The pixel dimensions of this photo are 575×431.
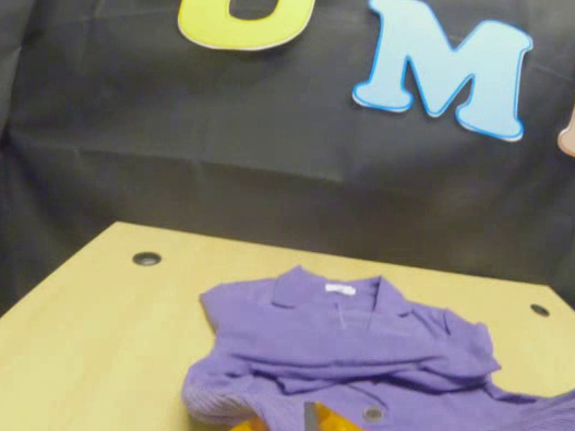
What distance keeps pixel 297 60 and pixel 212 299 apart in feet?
1.927

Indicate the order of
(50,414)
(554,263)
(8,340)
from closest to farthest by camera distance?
(50,414) → (8,340) → (554,263)

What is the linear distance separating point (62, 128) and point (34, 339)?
67.9 centimetres

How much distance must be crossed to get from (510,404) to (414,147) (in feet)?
2.026

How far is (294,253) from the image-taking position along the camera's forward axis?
2.716 feet

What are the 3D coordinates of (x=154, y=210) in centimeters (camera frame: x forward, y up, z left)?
(85.0, 2.1, 34.1)

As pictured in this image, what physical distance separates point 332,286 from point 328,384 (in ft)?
1.020

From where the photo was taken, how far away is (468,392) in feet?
1.299

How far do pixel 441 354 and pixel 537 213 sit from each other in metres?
0.622

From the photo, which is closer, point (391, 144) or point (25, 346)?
point (25, 346)

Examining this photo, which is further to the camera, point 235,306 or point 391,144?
point 391,144

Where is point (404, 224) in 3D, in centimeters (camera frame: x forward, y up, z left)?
(81.5, -2.0, -28.3)

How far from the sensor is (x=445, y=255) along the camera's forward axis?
2.758 feet

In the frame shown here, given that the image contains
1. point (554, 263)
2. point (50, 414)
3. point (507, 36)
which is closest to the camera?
point (50, 414)

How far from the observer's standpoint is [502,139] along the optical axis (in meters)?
0.710

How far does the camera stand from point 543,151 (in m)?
0.705

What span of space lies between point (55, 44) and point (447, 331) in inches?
49.91

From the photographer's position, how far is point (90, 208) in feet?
2.870

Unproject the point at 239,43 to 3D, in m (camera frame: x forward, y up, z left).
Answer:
(0.717, 0.458, 0.111)

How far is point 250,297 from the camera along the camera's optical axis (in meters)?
0.597

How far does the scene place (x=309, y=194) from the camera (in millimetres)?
806

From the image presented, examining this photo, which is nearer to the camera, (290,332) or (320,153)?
(290,332)

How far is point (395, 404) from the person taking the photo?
0.375 meters
